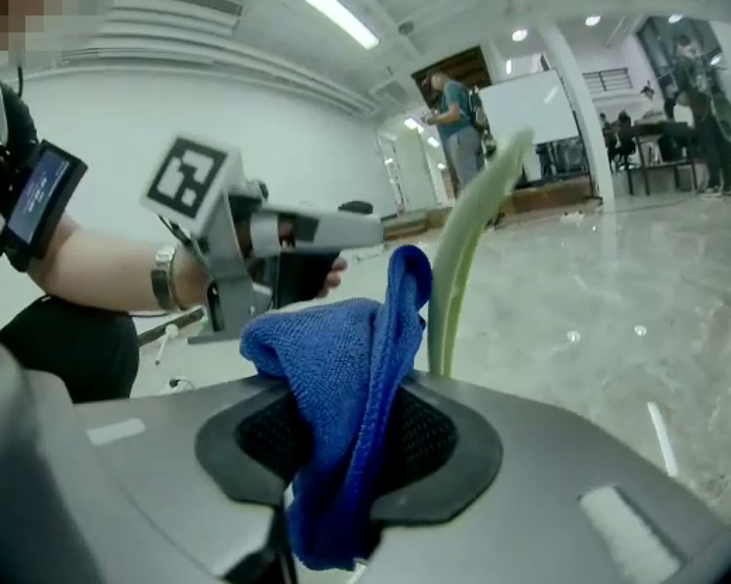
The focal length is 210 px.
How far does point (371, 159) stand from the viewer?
371.2 cm

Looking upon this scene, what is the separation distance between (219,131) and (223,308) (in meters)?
2.450

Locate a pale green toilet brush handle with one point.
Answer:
(468, 258)

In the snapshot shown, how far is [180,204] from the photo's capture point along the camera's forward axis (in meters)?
0.105

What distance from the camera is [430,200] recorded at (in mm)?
4549

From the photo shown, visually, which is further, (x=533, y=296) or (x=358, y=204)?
(x=358, y=204)

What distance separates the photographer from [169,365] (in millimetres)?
821

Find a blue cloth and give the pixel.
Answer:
[348,389]

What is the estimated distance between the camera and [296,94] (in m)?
2.140

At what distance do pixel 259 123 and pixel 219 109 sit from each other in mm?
508

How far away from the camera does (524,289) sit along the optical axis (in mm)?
729

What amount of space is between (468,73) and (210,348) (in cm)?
496.0

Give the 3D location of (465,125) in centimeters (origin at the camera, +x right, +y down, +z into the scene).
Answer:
(93.4, -145.5, 147.0)

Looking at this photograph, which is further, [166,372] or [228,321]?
[166,372]

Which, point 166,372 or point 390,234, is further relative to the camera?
point 390,234

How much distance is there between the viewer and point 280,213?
0.139m

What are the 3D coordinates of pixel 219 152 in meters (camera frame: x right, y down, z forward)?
(-0.100, -0.092, 0.106)

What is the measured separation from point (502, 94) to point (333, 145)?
2509 millimetres

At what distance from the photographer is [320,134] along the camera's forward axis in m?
2.590
